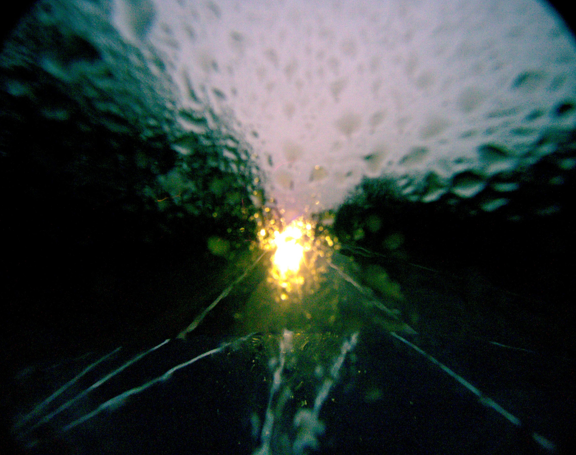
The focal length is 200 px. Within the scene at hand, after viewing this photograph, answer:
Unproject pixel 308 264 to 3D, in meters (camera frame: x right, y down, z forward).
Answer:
(0.92, 1.70, 9.31)

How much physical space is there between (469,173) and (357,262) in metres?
29.0

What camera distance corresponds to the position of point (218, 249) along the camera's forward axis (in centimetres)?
1972

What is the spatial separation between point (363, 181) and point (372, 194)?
2.96m

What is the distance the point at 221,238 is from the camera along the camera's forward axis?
25814 millimetres

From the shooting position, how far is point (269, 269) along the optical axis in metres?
8.39

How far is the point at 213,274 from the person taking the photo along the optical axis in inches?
332

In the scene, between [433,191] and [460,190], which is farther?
[460,190]

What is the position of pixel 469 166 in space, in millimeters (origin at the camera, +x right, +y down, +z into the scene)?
(24237, -8052, 27168)

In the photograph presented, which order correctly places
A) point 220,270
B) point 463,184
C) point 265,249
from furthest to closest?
point 463,184
point 265,249
point 220,270

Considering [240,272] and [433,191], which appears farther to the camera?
[433,191]

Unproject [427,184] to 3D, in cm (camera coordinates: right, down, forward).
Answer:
(1512, -462, 2207)

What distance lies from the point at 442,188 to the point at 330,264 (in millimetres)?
24312

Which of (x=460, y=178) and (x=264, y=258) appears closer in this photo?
(x=264, y=258)

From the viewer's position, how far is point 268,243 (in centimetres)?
2460

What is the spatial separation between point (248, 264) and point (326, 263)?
3722 mm

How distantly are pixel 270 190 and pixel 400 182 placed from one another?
979 inches

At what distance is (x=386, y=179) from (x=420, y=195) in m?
6.43

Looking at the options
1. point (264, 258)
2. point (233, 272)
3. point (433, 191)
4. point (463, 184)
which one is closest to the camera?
point (233, 272)

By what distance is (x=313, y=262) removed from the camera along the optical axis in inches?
378

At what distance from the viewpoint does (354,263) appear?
30.0ft

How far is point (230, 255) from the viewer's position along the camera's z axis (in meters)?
14.2

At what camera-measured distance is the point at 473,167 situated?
2655 cm
